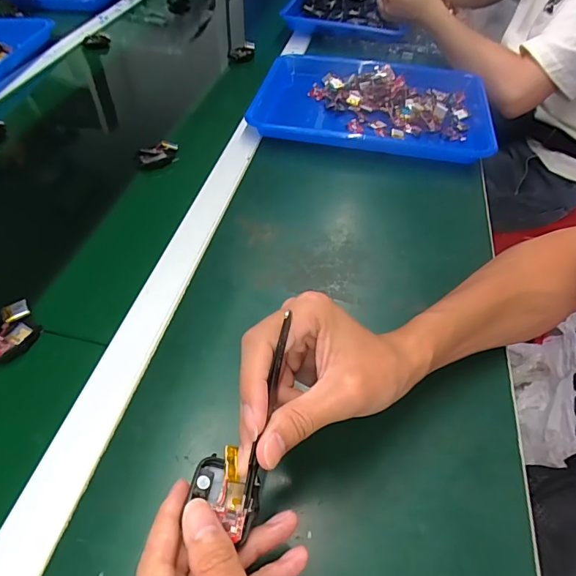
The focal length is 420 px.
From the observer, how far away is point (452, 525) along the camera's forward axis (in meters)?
0.280

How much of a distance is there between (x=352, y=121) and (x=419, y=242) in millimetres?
248

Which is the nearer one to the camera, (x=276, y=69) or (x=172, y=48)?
(x=276, y=69)

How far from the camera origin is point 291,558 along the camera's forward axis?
0.217 m

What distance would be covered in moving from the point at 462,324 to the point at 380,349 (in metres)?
0.085

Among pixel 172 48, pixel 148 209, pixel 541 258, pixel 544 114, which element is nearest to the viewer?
pixel 541 258

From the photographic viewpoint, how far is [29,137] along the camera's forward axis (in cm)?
124.8

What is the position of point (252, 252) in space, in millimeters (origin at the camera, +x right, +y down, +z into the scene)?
(-38, -39, 446)

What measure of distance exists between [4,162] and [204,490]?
4.750 ft

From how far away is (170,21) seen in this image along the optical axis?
1159 mm

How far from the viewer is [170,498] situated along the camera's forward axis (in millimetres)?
220

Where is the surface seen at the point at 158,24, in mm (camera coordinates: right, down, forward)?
(-372, -754, 1185)

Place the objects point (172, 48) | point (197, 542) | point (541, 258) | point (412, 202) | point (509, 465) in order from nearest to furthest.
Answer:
point (197, 542) → point (509, 465) → point (541, 258) → point (412, 202) → point (172, 48)

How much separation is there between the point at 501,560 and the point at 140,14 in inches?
55.16

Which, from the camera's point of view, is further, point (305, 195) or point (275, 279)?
point (305, 195)

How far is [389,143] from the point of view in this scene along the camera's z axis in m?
0.555

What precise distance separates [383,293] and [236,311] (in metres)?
0.144

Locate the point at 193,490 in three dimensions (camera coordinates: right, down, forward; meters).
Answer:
(-0.053, 0.112, 0.228)

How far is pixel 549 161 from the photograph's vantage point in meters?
0.817

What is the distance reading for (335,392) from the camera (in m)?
0.234

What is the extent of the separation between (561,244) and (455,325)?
0.153 metres

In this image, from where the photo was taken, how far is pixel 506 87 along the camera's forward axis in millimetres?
669

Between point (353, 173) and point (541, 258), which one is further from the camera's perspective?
point (353, 173)
